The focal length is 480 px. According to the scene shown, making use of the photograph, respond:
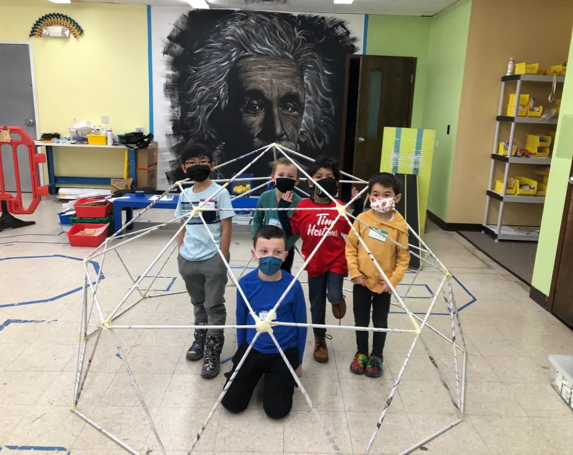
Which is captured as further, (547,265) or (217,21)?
(217,21)

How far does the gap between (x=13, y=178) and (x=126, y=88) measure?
2.27 metres

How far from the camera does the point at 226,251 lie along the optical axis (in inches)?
111

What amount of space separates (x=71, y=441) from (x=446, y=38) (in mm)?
6225

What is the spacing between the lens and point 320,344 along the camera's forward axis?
9.46ft

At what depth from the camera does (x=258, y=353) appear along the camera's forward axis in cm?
239

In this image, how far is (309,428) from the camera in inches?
88.5

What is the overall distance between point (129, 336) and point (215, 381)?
808mm

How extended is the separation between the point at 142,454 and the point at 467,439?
1.46 meters

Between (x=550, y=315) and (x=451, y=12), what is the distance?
4.31 metres

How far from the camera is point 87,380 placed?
2590 mm

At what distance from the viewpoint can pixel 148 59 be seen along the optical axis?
278 inches

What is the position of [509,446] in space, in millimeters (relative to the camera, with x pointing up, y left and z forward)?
(-988, -1008, 2168)

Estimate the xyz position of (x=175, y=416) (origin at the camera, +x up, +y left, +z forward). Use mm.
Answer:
(-907, 536, 2303)

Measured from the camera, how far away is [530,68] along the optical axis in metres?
5.23

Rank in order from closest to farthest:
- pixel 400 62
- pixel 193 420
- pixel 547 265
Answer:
1. pixel 193 420
2. pixel 547 265
3. pixel 400 62

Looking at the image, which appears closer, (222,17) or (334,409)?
(334,409)

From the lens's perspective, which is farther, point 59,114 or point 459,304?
point 59,114

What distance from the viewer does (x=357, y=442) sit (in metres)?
2.16

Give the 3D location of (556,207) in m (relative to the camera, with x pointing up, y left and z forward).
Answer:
(0.16, -2.09, 3.72)

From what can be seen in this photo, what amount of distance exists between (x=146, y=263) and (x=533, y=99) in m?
4.55

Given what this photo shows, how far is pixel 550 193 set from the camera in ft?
12.4

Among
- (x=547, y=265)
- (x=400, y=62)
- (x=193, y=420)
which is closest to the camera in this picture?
(x=193, y=420)
